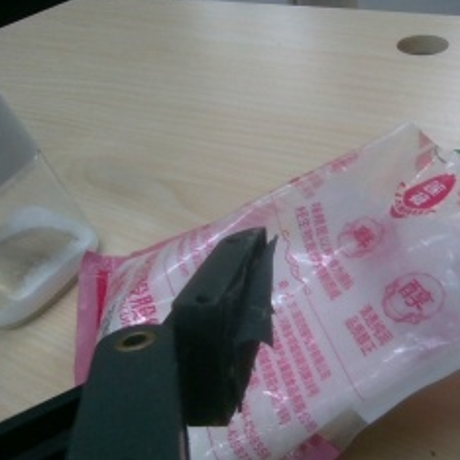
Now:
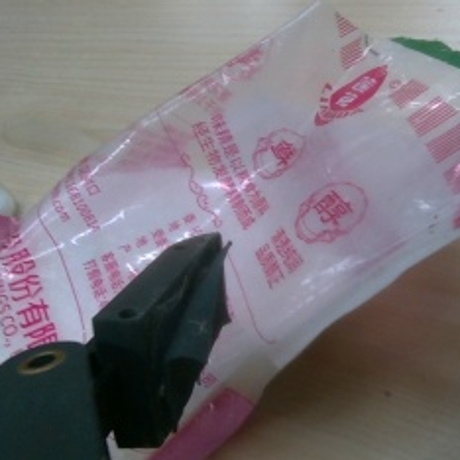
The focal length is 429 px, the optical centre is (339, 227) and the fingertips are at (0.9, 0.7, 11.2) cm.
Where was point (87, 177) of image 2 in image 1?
[207, 242]
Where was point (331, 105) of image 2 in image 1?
[404, 200]
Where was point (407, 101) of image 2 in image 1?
out of view
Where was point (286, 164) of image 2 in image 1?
[365, 246]
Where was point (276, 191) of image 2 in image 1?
[358, 270]
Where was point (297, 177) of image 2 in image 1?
[379, 262]
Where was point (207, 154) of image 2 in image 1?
[303, 232]
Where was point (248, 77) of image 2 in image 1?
[344, 174]
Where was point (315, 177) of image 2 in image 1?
[396, 265]
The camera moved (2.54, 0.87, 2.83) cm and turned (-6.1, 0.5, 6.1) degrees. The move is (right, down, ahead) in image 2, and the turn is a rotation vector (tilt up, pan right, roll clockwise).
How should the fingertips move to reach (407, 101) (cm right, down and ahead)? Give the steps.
Same point in image 1: out of view, so can't triangulate
Depth ≈ 12.4 cm
Right of the camera = (x - centre x) × depth / focal length = (407 - 339) × 12.4 / 429 = 2.0 cm
Down from the camera = (y - centre y) × depth / focal length = (101 - 227) × 12.4 / 429 = -3.6 cm
From the fingertips = (right, down, depth) - fingertips = (2.0, -3.6, 12.4) - (0.9, 0.7, 11.2) = (1.1, -4.3, 1.2) cm
Between the fingers? no
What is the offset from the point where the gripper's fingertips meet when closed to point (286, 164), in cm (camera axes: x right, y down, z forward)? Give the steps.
Same point in image 1: (365, 246)
Lens distortion: small
With the camera's turn undone = (365, 246) rotated by (6.1, -0.5, -6.1) degrees = (361, 198)
Shift in x = 361 - 286 = 75 px
Pixels from centre = 361 - 339 = 22 px
Depth = (focal length × move right - pixels from centre × move ahead) / shift = (429 × 2.54 - 22 × 2.83) / 75 = (1089.66 - 62.26) / 75 = 1027.4 / 75 = 13.7 cm
Right of the camera = (x - centre x) × depth / focal length = (286 - 339) × 13.7 / 429 = -1.7 cm
Down from the camera = (y - centre y) × depth / focal length = (164 - 227) × 13.7 / 429 = -2.0 cm
From the fingertips = (right, down, depth) - fingertips = (-1.7, -2.0, 13.7) - (0.9, 0.7, 11.2) = (-2.6, -2.7, 2.5) cm
Between the fingers? no
